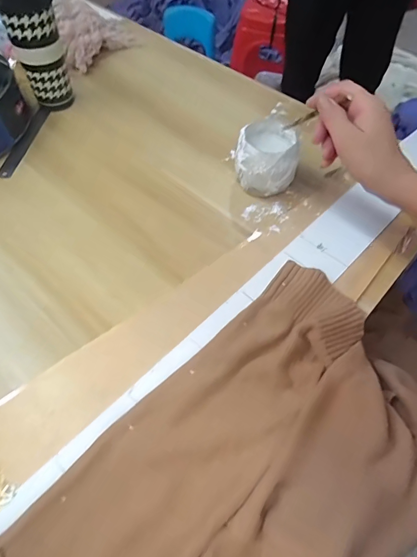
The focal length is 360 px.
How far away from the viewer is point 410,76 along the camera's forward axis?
5.818 ft

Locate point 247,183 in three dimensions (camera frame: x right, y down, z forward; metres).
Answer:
(0.057, -0.137, 0.530)

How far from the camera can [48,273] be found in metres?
0.48

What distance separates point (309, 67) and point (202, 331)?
4.806ft

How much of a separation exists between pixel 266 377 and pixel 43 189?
0.43 meters

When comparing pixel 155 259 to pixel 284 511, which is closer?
pixel 284 511

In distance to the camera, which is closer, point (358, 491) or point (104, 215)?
point (358, 491)

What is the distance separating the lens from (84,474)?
1.106 feet

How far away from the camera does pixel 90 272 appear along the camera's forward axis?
0.48 m

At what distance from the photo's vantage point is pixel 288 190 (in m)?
0.56

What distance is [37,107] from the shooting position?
0.67 m

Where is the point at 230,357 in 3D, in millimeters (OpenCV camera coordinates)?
(24, 87, 396)

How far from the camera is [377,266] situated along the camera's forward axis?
48.6 centimetres

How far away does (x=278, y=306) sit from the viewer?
16.87 inches

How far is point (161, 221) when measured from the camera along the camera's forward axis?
1.726ft

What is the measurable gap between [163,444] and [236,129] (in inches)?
20.65

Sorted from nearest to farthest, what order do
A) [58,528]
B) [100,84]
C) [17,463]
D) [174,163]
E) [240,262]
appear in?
[58,528], [17,463], [240,262], [174,163], [100,84]

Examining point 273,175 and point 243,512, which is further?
point 273,175

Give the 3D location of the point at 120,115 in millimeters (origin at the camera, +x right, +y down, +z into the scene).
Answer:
(-159, -293, 657)

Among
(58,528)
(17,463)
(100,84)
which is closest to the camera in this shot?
(58,528)

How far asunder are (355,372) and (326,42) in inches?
57.38

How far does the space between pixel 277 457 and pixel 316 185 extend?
1.311 feet

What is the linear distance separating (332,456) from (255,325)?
0.491 feet
